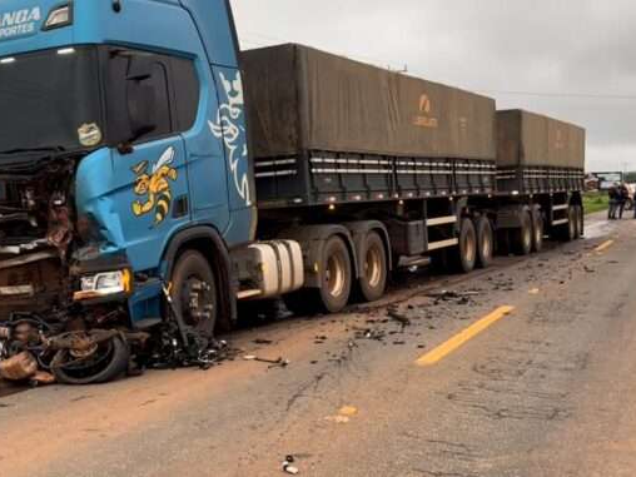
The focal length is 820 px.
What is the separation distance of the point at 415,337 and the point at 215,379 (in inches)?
103

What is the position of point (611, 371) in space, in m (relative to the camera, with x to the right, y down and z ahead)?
(2.38, 1.08, 6.86)

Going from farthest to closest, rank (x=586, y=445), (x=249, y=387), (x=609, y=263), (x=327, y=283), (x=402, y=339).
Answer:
1. (x=609, y=263)
2. (x=327, y=283)
3. (x=402, y=339)
4. (x=249, y=387)
5. (x=586, y=445)

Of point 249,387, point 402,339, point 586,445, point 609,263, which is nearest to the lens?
point 586,445

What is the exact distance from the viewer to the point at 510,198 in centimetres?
1970

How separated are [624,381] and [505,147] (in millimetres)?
13391

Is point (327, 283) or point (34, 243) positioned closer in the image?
point (34, 243)

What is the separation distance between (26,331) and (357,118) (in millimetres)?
6184

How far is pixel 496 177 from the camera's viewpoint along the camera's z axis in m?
18.8

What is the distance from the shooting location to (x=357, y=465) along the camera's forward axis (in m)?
4.43

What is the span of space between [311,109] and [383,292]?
3750mm

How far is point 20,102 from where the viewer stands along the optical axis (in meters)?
6.55

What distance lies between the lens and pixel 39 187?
20.9 feet

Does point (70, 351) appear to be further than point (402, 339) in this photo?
No

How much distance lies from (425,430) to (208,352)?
267cm

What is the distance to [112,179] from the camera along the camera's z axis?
20.7 feet

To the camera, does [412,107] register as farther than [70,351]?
Yes

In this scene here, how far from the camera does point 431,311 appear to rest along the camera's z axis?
10.3 meters

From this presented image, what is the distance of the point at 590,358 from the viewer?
7339 mm

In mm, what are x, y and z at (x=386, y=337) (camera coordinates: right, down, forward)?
(690, 1006, 8406)

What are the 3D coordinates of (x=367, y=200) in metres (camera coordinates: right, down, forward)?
(0.69, -0.53, 11.65)

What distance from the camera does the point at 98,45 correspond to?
6.41 meters

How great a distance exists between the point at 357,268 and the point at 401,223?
209 centimetres
